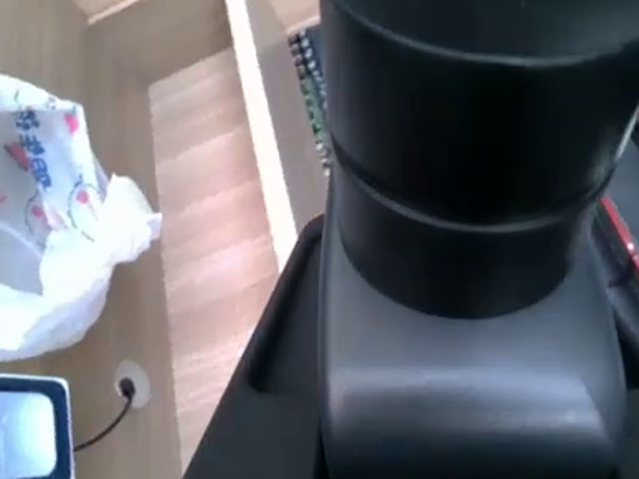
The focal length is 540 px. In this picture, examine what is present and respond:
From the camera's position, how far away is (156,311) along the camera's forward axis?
2.431ft

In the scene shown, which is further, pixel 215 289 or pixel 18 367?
pixel 215 289

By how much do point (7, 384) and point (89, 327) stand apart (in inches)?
7.48

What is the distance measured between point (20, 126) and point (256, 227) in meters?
0.288

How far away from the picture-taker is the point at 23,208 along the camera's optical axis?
0.569 meters

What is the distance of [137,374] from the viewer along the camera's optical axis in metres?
0.668

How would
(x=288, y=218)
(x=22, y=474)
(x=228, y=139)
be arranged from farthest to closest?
(x=228, y=139)
(x=288, y=218)
(x=22, y=474)

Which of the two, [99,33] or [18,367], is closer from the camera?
[18,367]

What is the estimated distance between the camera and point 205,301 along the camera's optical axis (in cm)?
72.2

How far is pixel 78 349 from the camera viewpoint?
590 millimetres

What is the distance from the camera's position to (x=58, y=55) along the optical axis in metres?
0.775

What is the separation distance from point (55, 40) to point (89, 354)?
449 mm

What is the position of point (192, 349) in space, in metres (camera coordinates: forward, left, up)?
(0.694, 0.157, -0.138)

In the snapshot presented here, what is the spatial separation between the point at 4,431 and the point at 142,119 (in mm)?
599

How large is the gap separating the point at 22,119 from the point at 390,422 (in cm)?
62.5

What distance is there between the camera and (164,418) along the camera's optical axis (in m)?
0.659

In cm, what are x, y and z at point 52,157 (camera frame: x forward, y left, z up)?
(58.9, 27.3, 8.4)

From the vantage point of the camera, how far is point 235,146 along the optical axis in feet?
2.731

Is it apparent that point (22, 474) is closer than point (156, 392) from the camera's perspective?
Yes

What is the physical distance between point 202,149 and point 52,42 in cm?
23.6

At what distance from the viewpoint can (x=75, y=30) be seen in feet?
2.746

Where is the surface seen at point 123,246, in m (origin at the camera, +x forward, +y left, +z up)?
(0.533, 0.184, -0.008)

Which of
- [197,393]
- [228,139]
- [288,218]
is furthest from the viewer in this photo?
[228,139]
